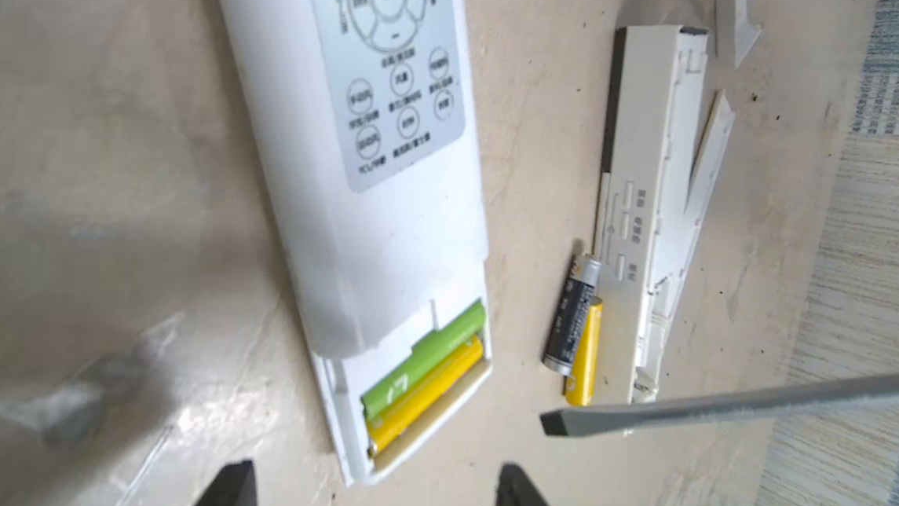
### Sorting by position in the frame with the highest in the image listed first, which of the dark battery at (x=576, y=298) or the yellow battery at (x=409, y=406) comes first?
the dark battery

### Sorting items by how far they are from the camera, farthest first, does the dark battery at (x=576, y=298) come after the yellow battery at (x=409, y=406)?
no

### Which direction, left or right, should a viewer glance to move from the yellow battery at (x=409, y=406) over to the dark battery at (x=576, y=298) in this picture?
right

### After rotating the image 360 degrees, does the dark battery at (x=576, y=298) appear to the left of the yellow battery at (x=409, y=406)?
no

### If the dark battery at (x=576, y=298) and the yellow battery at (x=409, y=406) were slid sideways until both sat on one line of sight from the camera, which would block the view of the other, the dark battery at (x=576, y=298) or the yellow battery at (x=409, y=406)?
the yellow battery

